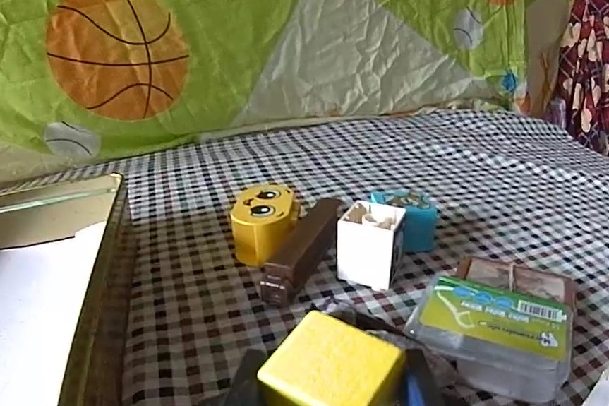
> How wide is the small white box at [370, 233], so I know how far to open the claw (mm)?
35
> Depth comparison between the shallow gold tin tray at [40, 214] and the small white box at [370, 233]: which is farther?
shallow gold tin tray
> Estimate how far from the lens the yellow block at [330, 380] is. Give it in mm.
99
